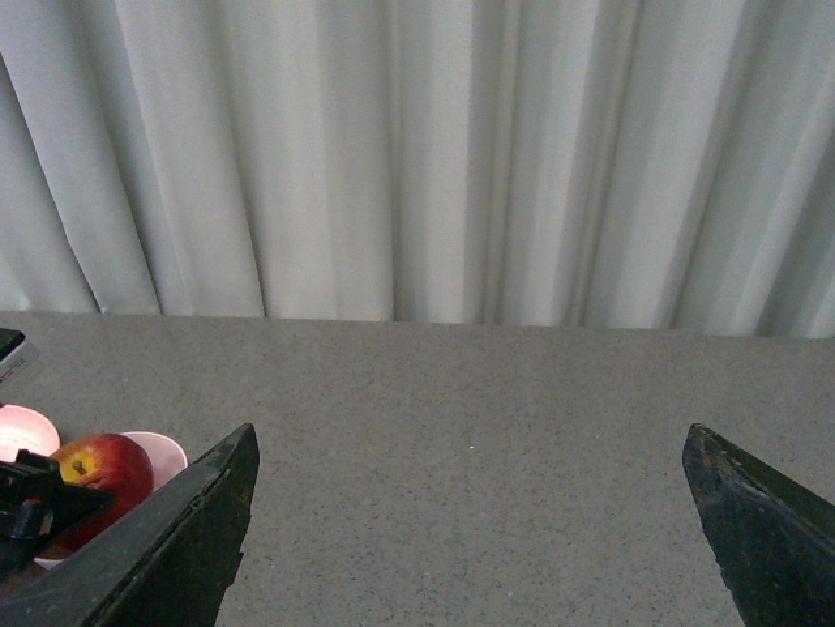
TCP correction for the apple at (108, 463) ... 22.7 cm to the left; 20.0 cm down.
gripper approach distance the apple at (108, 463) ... 18.8 cm.
